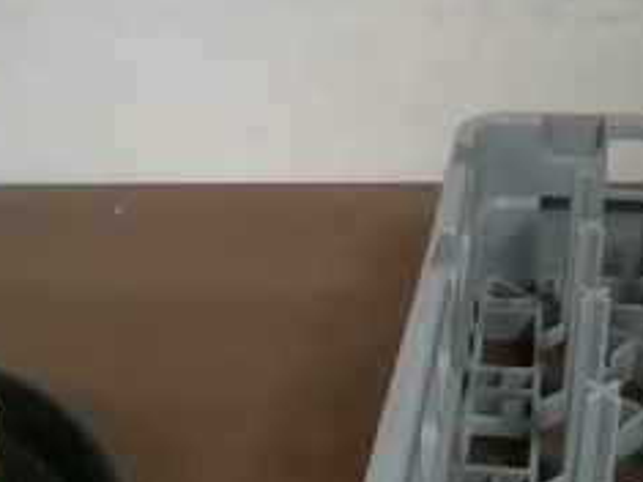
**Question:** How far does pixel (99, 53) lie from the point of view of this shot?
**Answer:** 62 cm.

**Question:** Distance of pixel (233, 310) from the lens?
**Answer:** 49 cm.

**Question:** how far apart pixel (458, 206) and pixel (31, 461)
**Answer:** 21 cm.

